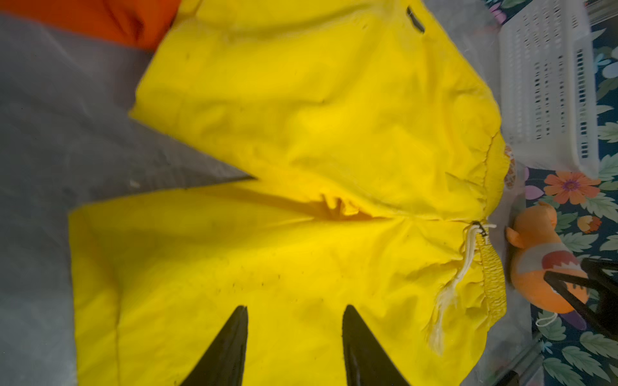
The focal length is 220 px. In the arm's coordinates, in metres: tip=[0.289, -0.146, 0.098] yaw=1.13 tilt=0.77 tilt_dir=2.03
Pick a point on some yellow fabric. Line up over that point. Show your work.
Yellow fabric: pixel (346, 105)
Where the gripper would land: (239, 279)
Gap right in the image: about 0.094 m
Gap up in the image: about 0.145 m
Image right, in the arm's axes = (cos(yaw), sin(yaw)) = (cos(1.13), sin(1.13)) = (0.427, 0.904)
Image up, in the arm's axes = (-sin(yaw), cos(yaw)) = (-0.904, 0.427)
Move = gap right * image right + gap up * image up = 0.094 * (0.427, 0.904) + 0.145 * (-0.904, 0.427) = (-0.091, 0.147) m
Target = tip + move = (0.289, -0.146) + (-0.091, 0.147) = (0.198, 0.001) m
Length of the move = sqrt((-0.091)^2 + 0.147^2) = 0.173 m
Lined up to begin with (within 0.02 m)? 0.173 >= 0.02, so no
